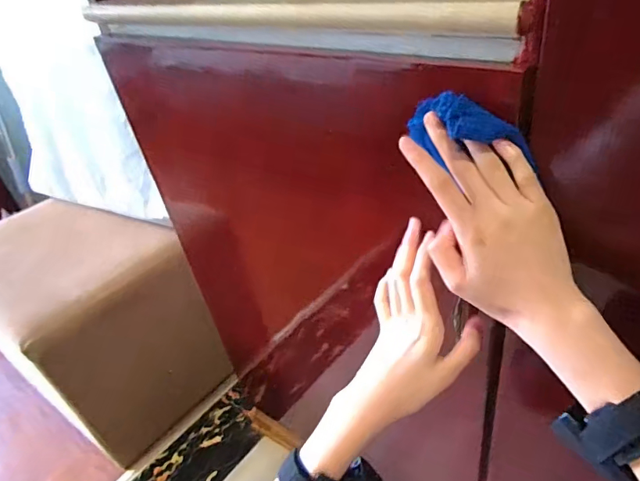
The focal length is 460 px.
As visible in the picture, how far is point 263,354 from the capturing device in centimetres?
130.7

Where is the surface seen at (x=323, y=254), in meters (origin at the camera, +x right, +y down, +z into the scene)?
(0.016, 0.044, 1.376)

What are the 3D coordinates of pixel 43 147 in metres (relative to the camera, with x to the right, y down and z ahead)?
(-0.666, -0.221, 1.208)

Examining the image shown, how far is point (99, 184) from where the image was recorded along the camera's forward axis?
1205 millimetres

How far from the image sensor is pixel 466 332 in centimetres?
37.6

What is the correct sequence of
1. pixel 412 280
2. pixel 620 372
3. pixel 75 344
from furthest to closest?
pixel 75 344 → pixel 412 280 → pixel 620 372

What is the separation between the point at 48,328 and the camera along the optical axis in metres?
1.013

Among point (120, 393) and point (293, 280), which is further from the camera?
point (293, 280)

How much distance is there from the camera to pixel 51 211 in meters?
1.254

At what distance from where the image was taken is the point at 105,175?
3.921 feet

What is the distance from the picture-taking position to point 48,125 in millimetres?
1147

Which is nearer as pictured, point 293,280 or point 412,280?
point 412,280

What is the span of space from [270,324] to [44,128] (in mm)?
727

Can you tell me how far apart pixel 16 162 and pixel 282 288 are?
925 mm

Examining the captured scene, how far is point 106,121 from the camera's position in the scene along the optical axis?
3.668 ft

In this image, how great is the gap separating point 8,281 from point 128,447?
0.523 m

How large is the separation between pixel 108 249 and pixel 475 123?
1108mm

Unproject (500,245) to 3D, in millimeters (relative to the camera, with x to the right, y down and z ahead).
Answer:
(133, 4, 329)

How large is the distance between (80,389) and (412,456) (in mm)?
782

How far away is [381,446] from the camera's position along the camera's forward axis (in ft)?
3.046

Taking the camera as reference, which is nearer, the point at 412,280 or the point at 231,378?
the point at 412,280

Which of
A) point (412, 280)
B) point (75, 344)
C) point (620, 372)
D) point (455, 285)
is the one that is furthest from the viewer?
point (75, 344)

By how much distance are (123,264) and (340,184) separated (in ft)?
2.016
